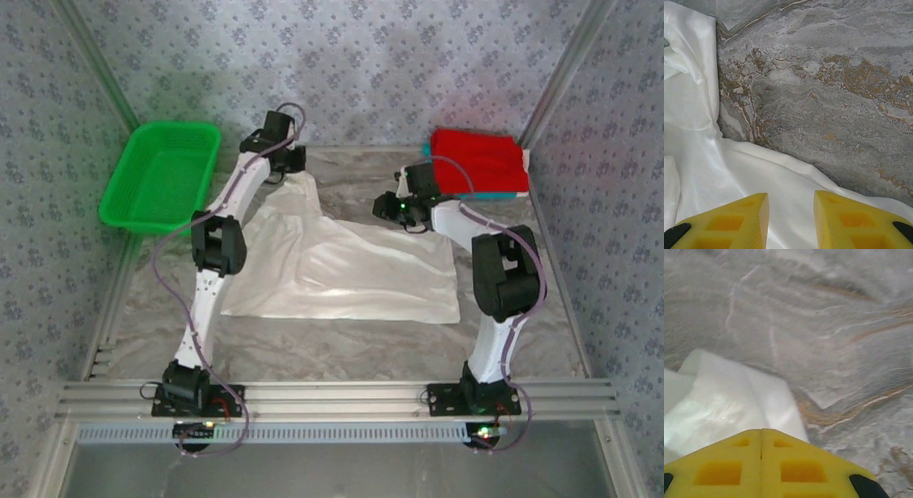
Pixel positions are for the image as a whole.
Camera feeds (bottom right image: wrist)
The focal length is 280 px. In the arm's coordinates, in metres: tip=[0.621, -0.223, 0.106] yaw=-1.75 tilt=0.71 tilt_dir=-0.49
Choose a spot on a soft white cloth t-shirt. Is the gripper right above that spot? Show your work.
Soft white cloth t-shirt: at (716, 407)
Where the gripper would land: (728, 427)
Error right in the image ≈ -0.011 m
Error up in the image ≈ 0.012 m
Image right, in the arm's axes = (cos(yaw), sin(yaw)) = (cos(-1.75), sin(-1.75)) = (-0.178, -0.984)
Image up, in the arm's axes = (-sin(yaw), cos(yaw)) = (0.984, -0.178)
Move = error right · image right + error up · image up = -0.011 · (-0.178, -0.984) + 0.012 · (0.984, -0.178) = (0.014, 0.009) m
New position = tip + move = (0.621, -0.223) + (0.014, 0.009) = (0.635, -0.214) m
Distance to move = √(0.014² + 0.009²) = 0.017 m
Lined up (within 0.02 m)? 0.017 < 0.02, so yes
